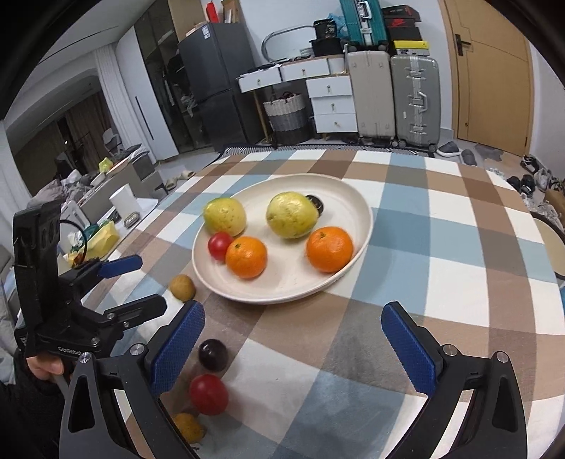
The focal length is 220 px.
<question>Find the distance between the dark plum at (x=213, y=355) and the camera. Measure in m. Reply in plain English.</question>
<answer>The dark plum at (x=213, y=355) sits 0.147 m from the camera.</answer>
<question>From the camera, how far is the red fruit at (x=208, y=394) (m)? Reply in plain English.</question>
<answer>The camera is separated from the red fruit at (x=208, y=394) by 0.118 m.</answer>
<question>Measure the dark plum at (x=213, y=355) to the red fruit at (x=208, y=394), straight line. Measure in m. Reply in plain English.</question>
<answer>Measured in 3D, the distance from the dark plum at (x=213, y=355) to the red fruit at (x=208, y=394) is 0.035 m.</answer>
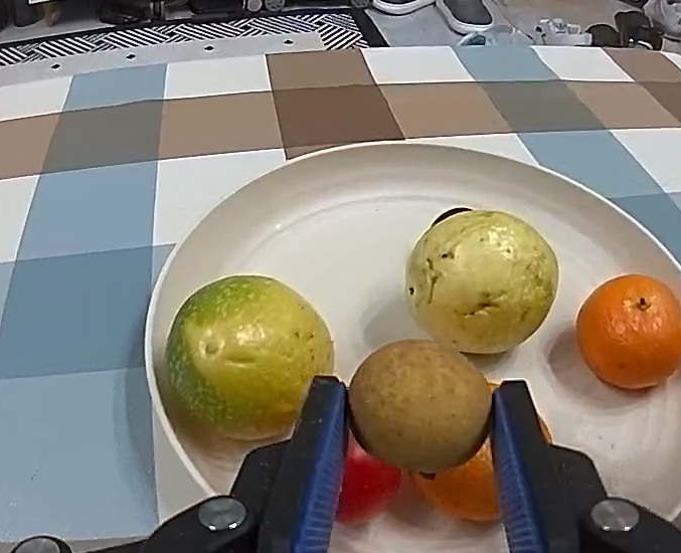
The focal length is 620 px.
<question>Find the distance between the brown round fruit at (x=421, y=406) and the camera. Measure in m. Reply in plain English.</question>
<answer>The brown round fruit at (x=421, y=406) sits 0.120 m from the camera.</answer>
<question>From the camera, how far is the red tomato at (x=366, y=487) (m)? Reply in plain English.</question>
<answer>The camera is separated from the red tomato at (x=366, y=487) by 0.181 m.</answer>
<question>Measure point (x=366, y=189) to the white plate at (x=336, y=220), straight line. Measure in m. Reply in plain English.</question>
<answer>Measured in 3D, the distance from point (x=366, y=189) to the white plate at (x=336, y=220) is 0.025 m.</answer>
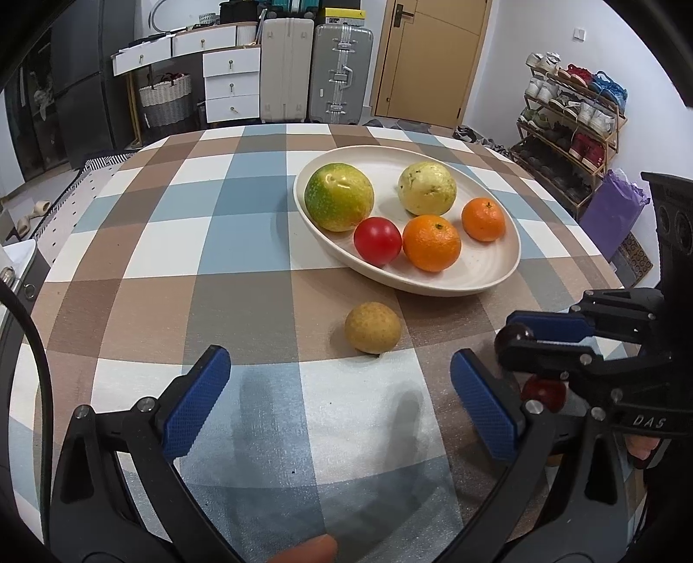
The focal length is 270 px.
<question>Find the distance between the tan round fruit at (x=372, y=327) and the camera. Measure in m. Reply in plain English.</question>
<answer>The tan round fruit at (x=372, y=327) sits 0.147 m from the camera.</answer>
<question>From the camera, how far is the round table at (x=242, y=207) (m)? Reply in plain English.</question>
<answer>The camera is separated from the round table at (x=242, y=207) by 0.249 m.</answer>
<question>Measure point (x=289, y=386) to the round table at (x=242, y=207), straight line. Measure in m. Reply in plain English.</question>
<answer>Measured in 3D, the distance from point (x=289, y=386) to the round table at (x=242, y=207) is 0.181 m.</answer>
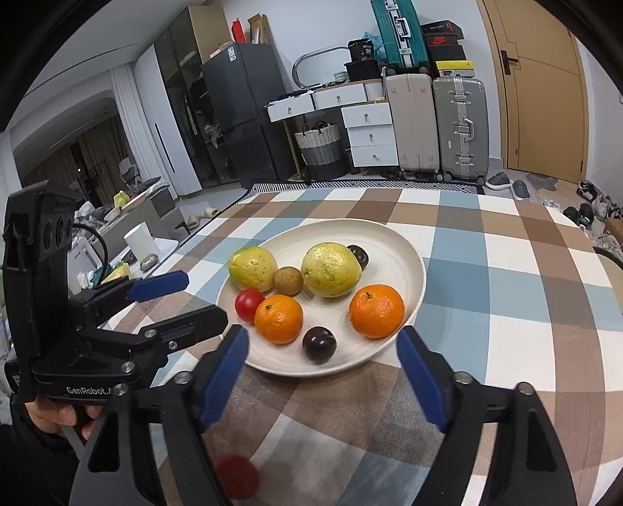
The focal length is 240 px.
<question>Find the distance between the plum at (x=319, y=345) and the camera. Measure in m. Reply in plain English.</question>
<answer>The plum at (x=319, y=345) sits 0.170 m from the camera.</answer>
<question>From the camera, how far is the guava at (x=331, y=269) (m)? Reply in plain English.</question>
<answer>The camera is separated from the guava at (x=331, y=269) by 0.201 m.</answer>
<question>Measure the plum at (x=319, y=345) to the guava at (x=331, y=269), straight line. Measure in m. Reply in plain English.</question>
<answer>Measured in 3D, the distance from the plum at (x=319, y=345) to the guava at (x=331, y=269) is 0.064 m.</answer>
